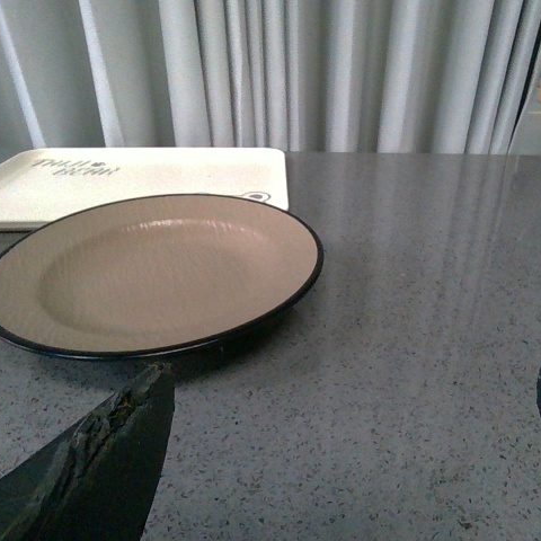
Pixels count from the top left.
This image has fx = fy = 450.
For the fingers to line up with the plate @ (145, 276), the hand should shift 0.130 metres left.
From the lens, the plate @ (145, 276) is about 0.336 metres away.
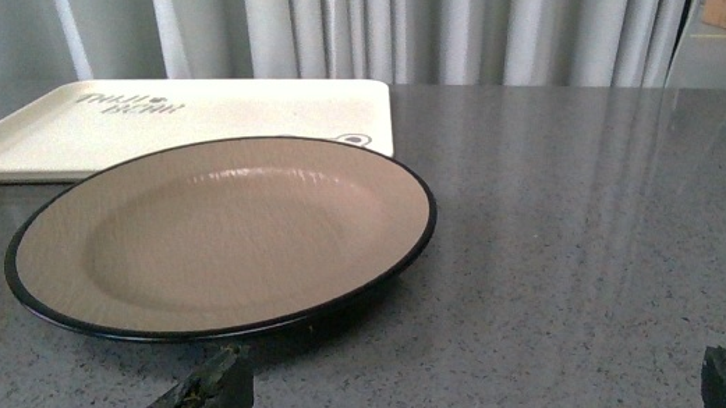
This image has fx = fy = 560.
For the fingers to line up with the plate @ (218, 238), the hand should shift 0.130 metres left.
From the lens, the plate @ (218, 238) is about 0.336 metres away.
